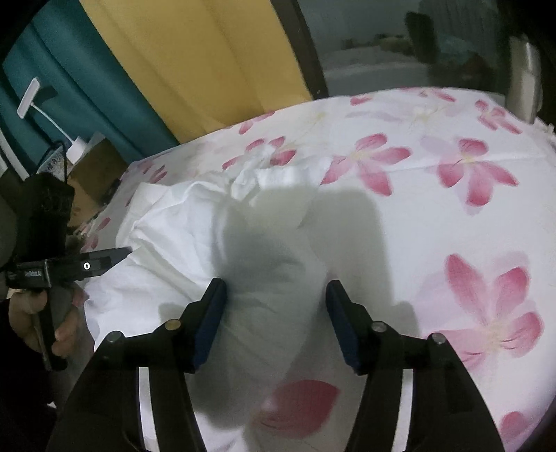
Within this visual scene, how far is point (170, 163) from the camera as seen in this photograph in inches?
14.21

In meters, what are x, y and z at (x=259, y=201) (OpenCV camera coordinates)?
(-0.013, -0.023, 0.171)

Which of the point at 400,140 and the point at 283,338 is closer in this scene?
the point at 283,338

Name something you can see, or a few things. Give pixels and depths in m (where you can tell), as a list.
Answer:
- garment (274, 278): 0.134 m
- white lamp (29, 97)
- cardboard box (93, 167)

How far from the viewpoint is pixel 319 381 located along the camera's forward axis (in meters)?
0.088

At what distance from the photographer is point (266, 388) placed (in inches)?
3.64

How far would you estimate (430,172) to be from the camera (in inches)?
5.48

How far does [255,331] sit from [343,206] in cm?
10.6

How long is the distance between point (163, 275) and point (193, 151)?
0.287 metres

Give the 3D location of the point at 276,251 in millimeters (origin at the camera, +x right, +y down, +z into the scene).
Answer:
(0, 15, 142)

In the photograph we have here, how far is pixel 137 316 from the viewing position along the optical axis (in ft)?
0.400

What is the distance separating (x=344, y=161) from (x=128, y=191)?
1.400 ft

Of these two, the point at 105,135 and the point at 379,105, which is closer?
the point at 379,105

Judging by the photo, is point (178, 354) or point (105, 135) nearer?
point (178, 354)

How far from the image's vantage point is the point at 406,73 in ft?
1.185

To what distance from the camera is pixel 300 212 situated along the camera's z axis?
0.536 feet

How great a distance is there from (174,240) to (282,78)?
0.298m

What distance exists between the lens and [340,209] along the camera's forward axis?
15.2 cm
